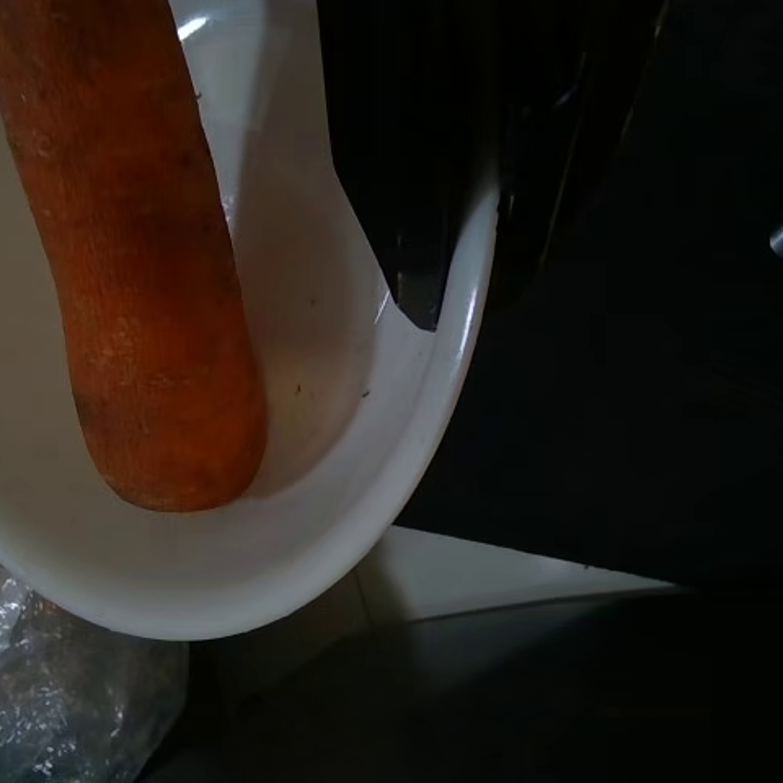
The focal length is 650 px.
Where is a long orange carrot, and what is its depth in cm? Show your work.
Location: (139, 245)
Edges: (48, 266), (225, 220)
Span in pixels = sqrt((225 - 48)^2 + (266 - 220)^2) = 183 px
Real span: about 3.0 cm
Distance from the camera = focal length * real span / span in pixels = 650 * 3.0 / 183 = 10.7 cm
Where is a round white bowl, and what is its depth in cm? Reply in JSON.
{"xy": [286, 557], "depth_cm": 10.5}
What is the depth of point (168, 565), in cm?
11.4
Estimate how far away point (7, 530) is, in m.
0.114
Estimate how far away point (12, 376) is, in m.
0.137
